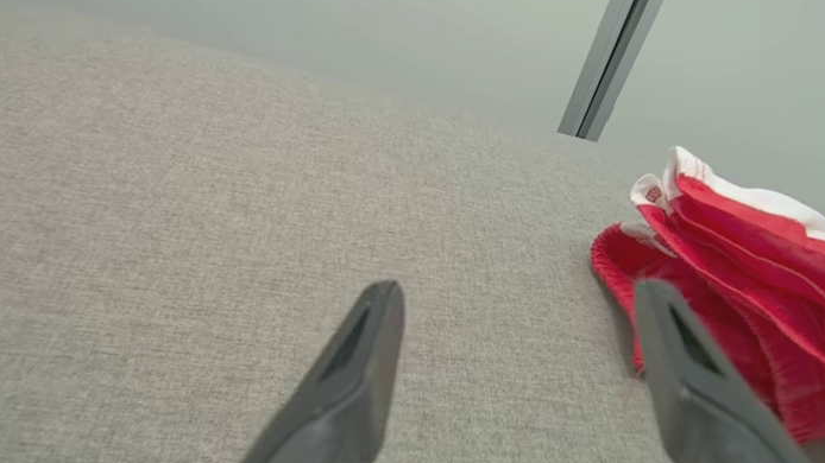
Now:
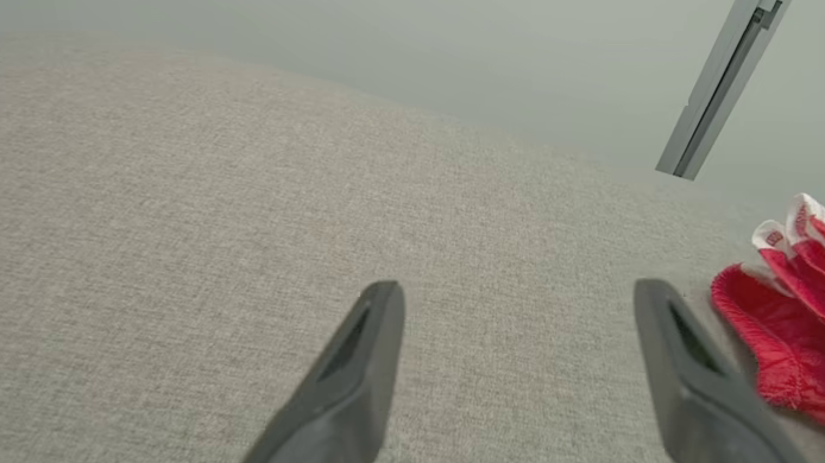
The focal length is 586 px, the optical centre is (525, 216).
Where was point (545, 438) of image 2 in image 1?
[399, 429]
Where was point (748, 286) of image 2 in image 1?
[629, 247]
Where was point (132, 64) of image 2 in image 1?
out of view
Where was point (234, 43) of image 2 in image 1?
[78, 3]
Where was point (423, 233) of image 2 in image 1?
[268, 205]
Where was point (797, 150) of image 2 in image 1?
[696, 106]
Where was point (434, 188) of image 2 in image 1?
[286, 153]
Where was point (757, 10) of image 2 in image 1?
out of view
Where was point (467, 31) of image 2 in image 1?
out of view
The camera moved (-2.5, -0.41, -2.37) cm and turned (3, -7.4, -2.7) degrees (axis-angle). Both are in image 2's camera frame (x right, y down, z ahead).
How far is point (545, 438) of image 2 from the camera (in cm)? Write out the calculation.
Match in image 1: (399, 429)
Lens distortion: small
Corrected for the turn = (399, 429) rotated by (-3, 7.4, 2.7) degrees = (464, 455)
Parallax in x = 464 - 545 = -81 px
Pixels from centre = 464 - 525 = -61 px
Depth = (focal length * move right - pixels from centre * move ahead) / parallax = (586 * (-2.5) - (-61) * (-2.37)) / (-81) = (-1465 - 144.57) / (-81) = -1609.57 / (-81) = 19.9 cm
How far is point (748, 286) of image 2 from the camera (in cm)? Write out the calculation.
Match in image 1: (629, 247)
Lens distortion: small
Corrected for the turn = (629, 247) rotated by (-3, 7.4, 2.7) degrees = (708, 286)
Parallax in x = 708 - 748 = -40 px
Pixels from centre = 708 - 525 = 183 px
Depth = (focal length * move right - pixels from centre * move ahead) / parallax = (586 * (-2.5) - 183 * (-2.37)) / (-40) = (-1465 - (-433.71)) / (-40) = -1031.29 / (-40) = 25.8 cm
